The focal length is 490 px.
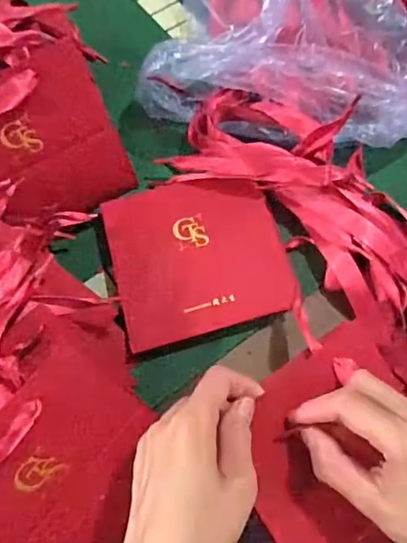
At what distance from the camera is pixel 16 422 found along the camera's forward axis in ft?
0.98

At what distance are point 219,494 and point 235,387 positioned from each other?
0.223 feet

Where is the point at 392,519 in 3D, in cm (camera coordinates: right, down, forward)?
(11.0, 14.4, 28.3)

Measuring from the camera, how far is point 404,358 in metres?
0.64

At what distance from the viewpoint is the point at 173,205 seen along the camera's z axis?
0.43 meters

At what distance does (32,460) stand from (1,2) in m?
0.38

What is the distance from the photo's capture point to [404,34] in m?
0.43

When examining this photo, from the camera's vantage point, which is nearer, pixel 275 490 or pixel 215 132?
pixel 275 490

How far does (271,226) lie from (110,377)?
180mm

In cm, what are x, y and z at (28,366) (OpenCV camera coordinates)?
(-11.3, 6.1, 32.1)

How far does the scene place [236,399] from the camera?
313mm

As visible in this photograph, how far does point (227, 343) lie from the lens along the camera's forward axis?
406 mm

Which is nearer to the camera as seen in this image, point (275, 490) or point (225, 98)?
point (275, 490)

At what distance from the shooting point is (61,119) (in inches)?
15.88

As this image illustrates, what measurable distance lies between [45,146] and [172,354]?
0.659ft

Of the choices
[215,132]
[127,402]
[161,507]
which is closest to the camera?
[161,507]

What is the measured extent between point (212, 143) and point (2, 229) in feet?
0.64

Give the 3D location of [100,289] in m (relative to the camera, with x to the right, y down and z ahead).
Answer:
(-0.088, 0.015, 0.425)

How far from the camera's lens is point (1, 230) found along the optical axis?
1.247ft

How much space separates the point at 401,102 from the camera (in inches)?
16.08

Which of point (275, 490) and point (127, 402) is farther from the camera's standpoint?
point (127, 402)

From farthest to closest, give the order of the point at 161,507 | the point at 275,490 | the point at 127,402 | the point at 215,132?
the point at 215,132, the point at 127,402, the point at 275,490, the point at 161,507

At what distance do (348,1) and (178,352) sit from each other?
14.87 inches
